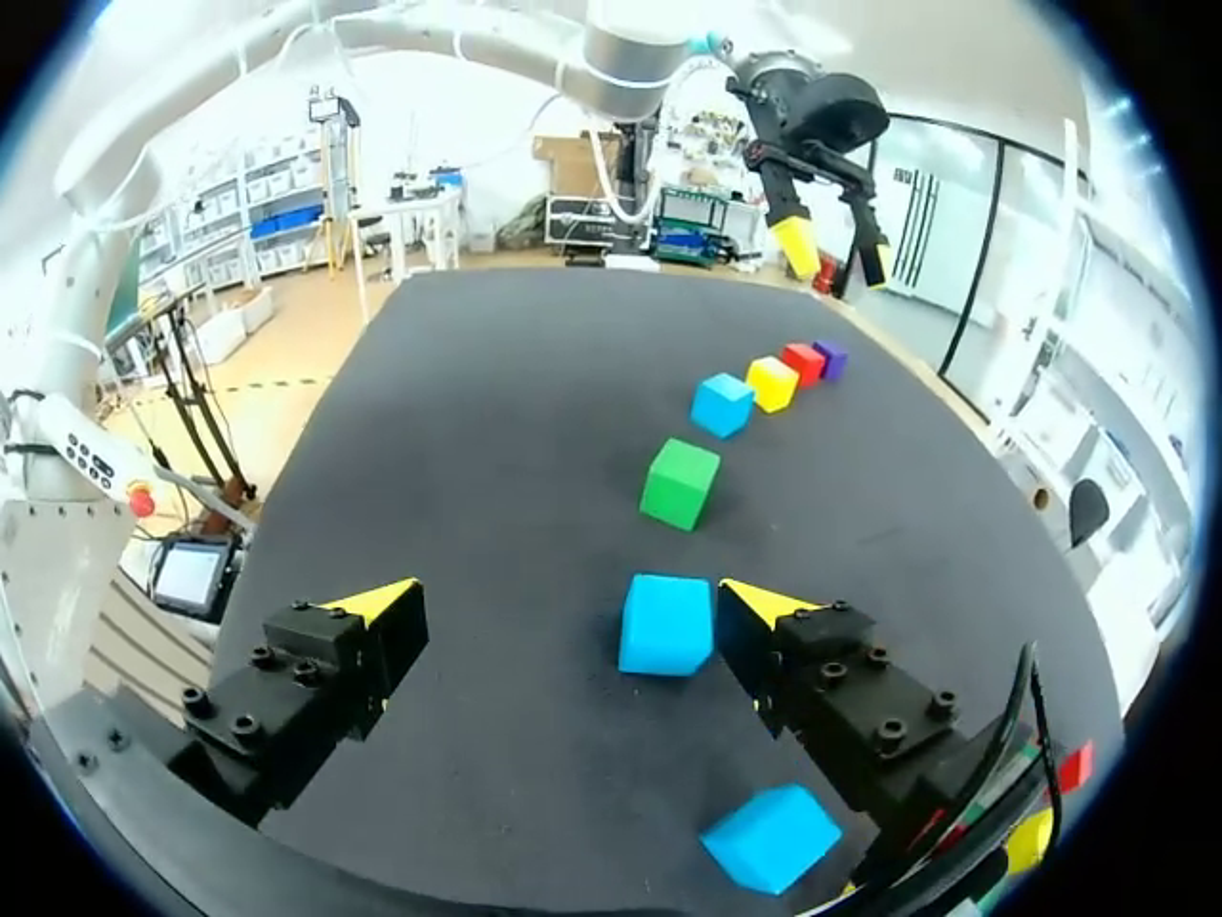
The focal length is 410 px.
Operator: If the small solid blue cube located at 669,610 were picked up and set down right beside the end yellow cube located at 774,383, would it have moved mostly away from the camera or toward the camera?
Robot: Away from the camera.
Operator: If I tell someone to run a cable straight from the camera to one object, which needs less cable, the small solid blue cube located at 669,610 or the end yellow cube located at 774,383?
Robot: The small solid blue cube.
